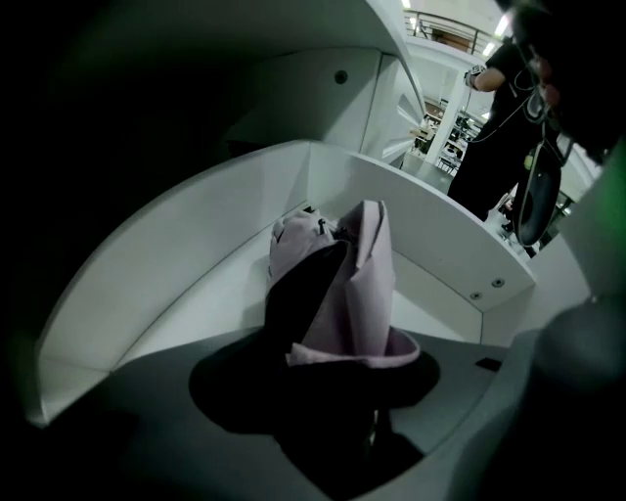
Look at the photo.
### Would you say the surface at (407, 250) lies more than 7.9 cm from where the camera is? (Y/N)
Y

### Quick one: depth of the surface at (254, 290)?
~11.5 cm

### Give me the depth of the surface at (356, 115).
~12.0 cm

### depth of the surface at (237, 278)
~11.9 cm

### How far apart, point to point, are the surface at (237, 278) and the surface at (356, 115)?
~20.1 cm

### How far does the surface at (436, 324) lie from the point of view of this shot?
~11.0 cm

